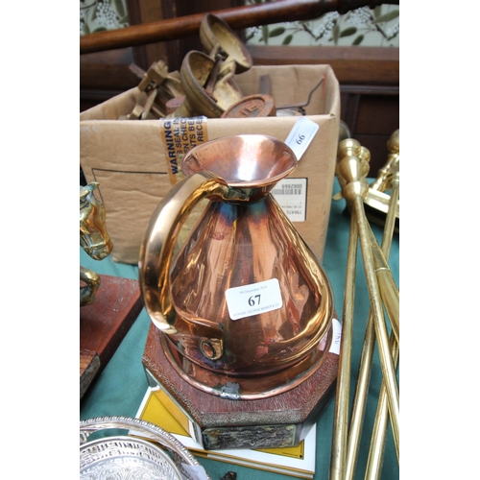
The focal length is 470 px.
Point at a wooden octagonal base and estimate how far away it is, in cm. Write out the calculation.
Pixel: (243, 414)
Edge pixels: (149, 383), (318, 416)
Span in the image = √((318 − 149)² + (416 − 383)²) = 172 px
Actual span ≈ 17.1 cm
Depth = focal length × actual span ÷ span in the image = 470 × 17.1 ÷ 172 = 46.7 cm
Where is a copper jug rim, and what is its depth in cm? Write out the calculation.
Pixel: (242, 159)
Edge pixels: (182, 159), (298, 160)
Span in the image = √((298 − 182)² + (160 − 159)²) = 116 px
Actual span ≈ 10.5 cm
Depth = focal length × actual span ÷ span in the image = 470 × 10.5 ÷ 116 = 42.5 cm
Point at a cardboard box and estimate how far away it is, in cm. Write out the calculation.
Pixel: (164, 144)
Edge pixels: (84, 173), (337, 131)
Span in the image = √((337 − 84)² + (173 − 131)²) = 256 px
Actual span ≈ 37.9 cm
Depth = focal length × actual span ÷ span in the image = 470 × 37.9 ÷ 256 = 69.6 cm
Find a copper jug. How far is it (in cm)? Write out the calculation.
Pixel: (236, 275)
Edge pixels: (215, 140), (253, 397)
Span in the image = √((253 − 215)² + (397 − 140)²) = 260 px
Actual span ≈ 23.3 cm
Depth = focal length × actual span ÷ span in the image = 470 × 23.3 ÷ 260 = 42.1 cm
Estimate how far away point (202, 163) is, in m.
0.43
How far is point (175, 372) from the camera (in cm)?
48.7
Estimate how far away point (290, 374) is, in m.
0.47
